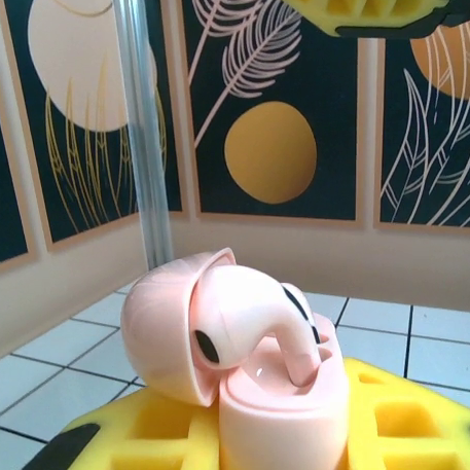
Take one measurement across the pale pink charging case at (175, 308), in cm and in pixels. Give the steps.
True span ≈ 2.3 cm
Edges: (164, 394), (182, 258)
Apparent span = √((182 − 164)² + (394 − 258)²) = 137 px
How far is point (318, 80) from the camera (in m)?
0.668
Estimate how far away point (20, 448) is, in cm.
38.1
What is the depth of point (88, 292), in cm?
70.5
